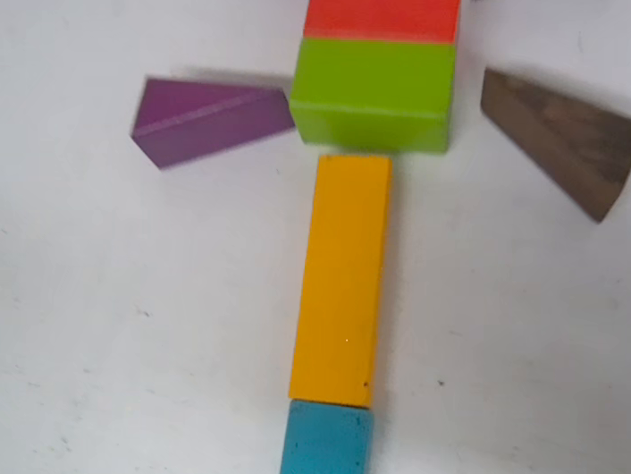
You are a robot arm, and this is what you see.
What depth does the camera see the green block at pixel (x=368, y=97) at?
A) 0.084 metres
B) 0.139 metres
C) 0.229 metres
C)
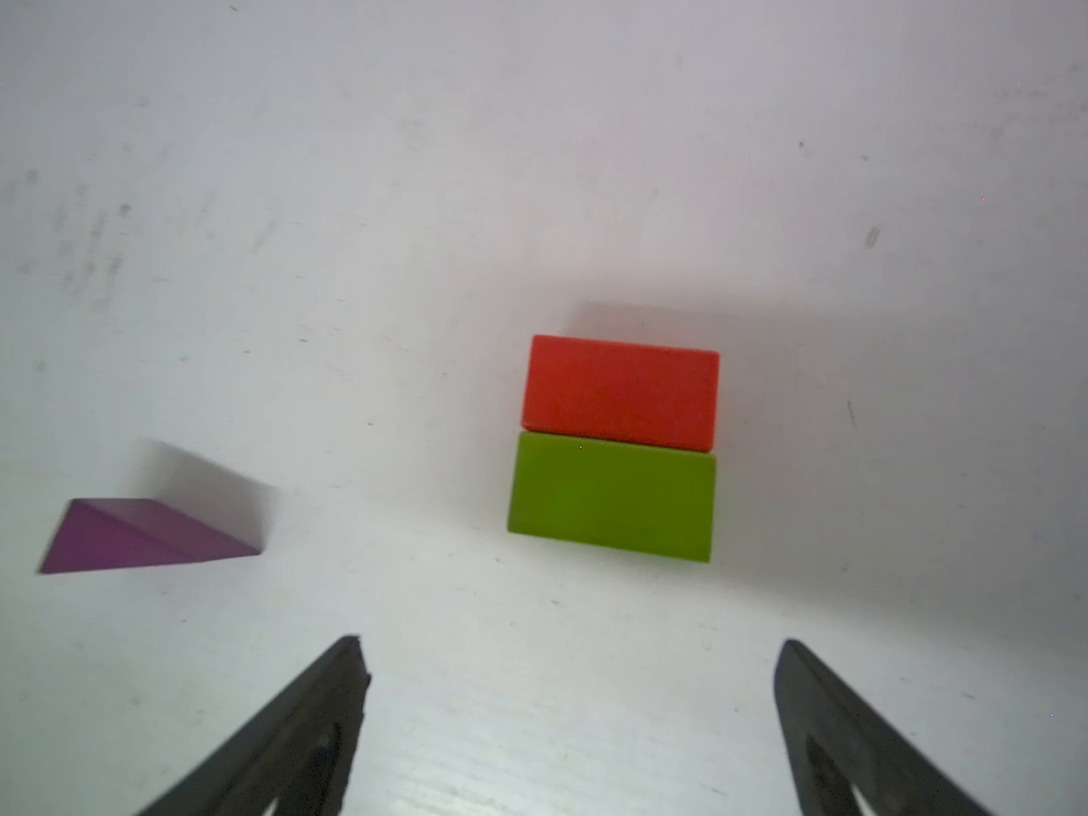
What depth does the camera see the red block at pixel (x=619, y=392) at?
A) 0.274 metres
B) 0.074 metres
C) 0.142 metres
C)
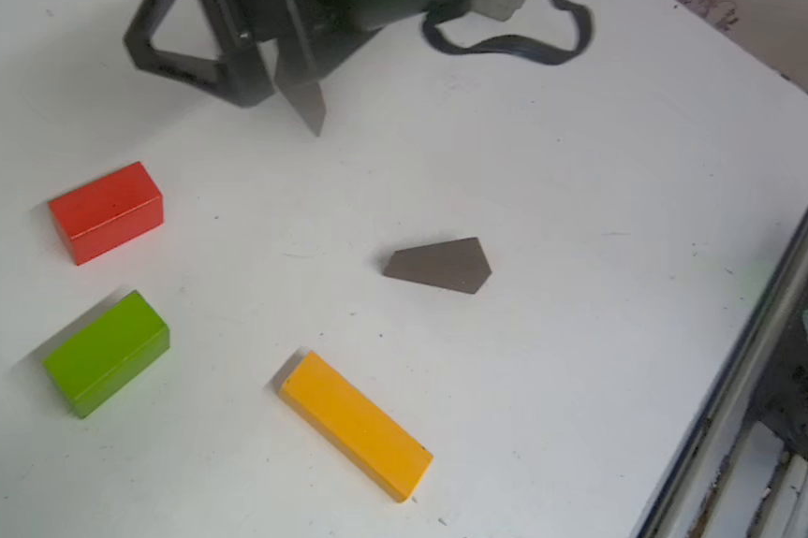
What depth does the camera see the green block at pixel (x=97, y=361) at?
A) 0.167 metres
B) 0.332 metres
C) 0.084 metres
B)
